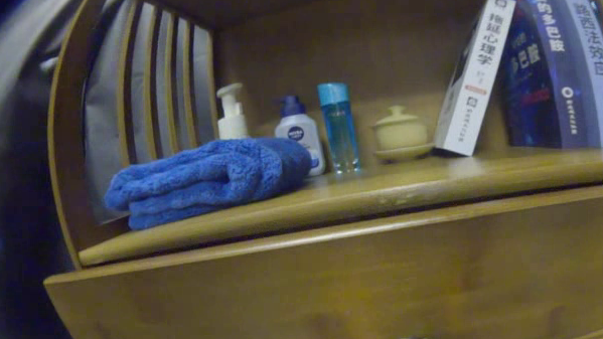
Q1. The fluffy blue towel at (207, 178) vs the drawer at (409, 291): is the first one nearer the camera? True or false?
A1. false

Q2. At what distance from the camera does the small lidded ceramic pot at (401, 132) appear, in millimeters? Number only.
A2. 402

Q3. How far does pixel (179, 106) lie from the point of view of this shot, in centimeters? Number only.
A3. 46.0

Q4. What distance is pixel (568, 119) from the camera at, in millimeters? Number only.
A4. 263

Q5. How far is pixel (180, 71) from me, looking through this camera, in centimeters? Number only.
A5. 46.8

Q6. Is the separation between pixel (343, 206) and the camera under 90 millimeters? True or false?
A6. false

